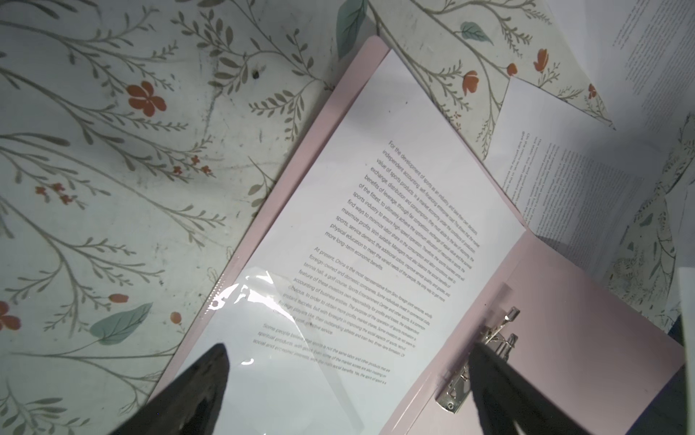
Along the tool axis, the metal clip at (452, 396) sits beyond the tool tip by eleven centimetres.
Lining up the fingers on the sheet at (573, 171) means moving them twenty-four centimetres right and one centimetre up.
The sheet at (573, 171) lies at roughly twenty-five centimetres from the camera.
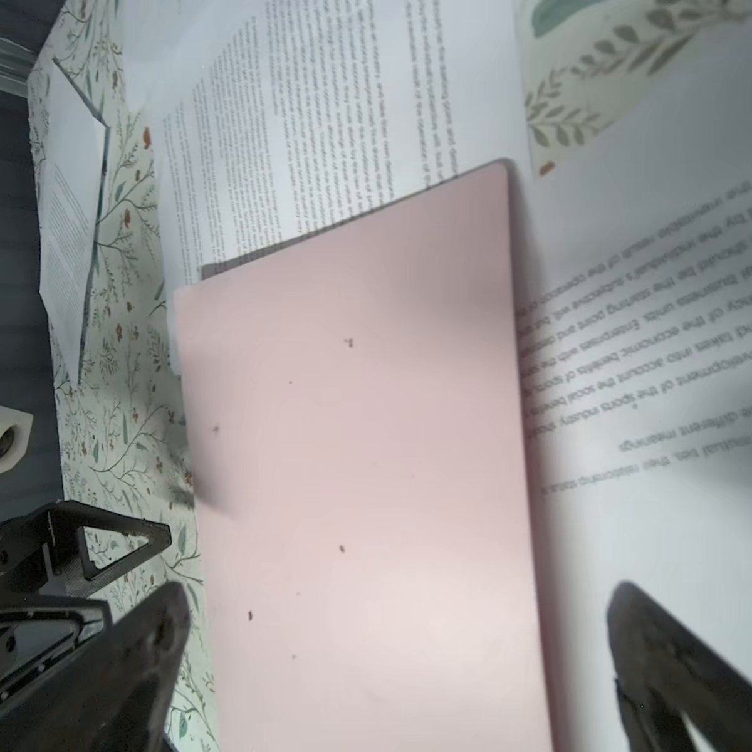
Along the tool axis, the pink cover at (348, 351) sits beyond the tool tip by twelve centimetres.
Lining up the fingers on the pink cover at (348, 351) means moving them two centimetres left and one centimetre up.
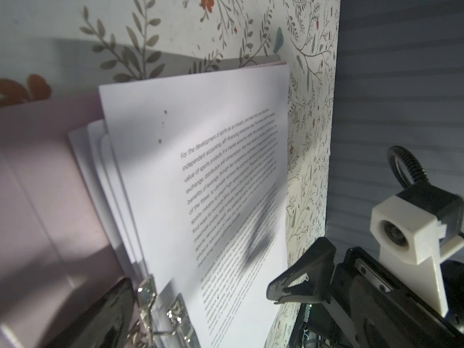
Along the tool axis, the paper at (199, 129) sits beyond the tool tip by seven centimetres.
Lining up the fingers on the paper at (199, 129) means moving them two centimetres left and four centimetres up.
